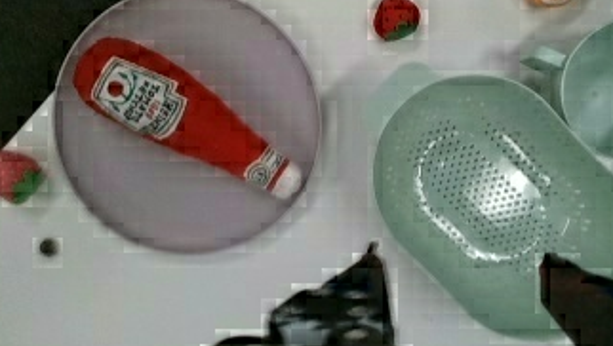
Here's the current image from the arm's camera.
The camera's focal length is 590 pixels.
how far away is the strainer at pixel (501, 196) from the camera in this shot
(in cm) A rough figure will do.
~53 centimetres.
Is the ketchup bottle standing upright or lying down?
Lying down
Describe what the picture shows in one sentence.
A red toy ketchup bottle lies on a round greyish plate on a white surface, with a pale green strainer to its right, red strawberry-like items nearby and dark gripper fingers at the bottom edge.
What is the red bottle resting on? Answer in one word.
Plate
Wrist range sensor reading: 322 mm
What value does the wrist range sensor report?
322 mm
